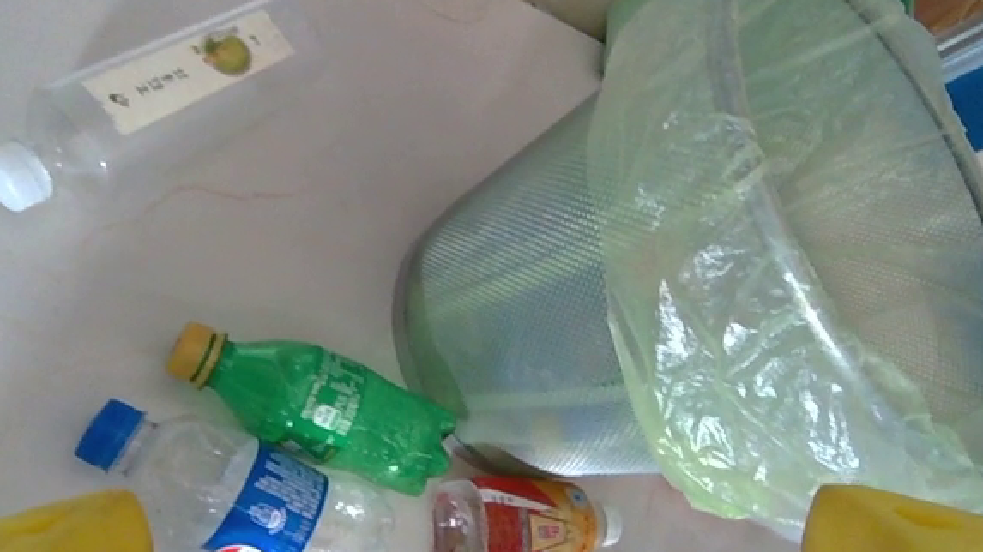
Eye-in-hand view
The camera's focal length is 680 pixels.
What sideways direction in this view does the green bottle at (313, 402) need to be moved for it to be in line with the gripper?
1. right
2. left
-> 1
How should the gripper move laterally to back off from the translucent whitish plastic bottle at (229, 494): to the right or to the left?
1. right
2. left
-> 1
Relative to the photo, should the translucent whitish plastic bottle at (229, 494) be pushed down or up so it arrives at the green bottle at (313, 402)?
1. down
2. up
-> 2
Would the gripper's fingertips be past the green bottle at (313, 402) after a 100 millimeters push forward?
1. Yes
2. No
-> 2
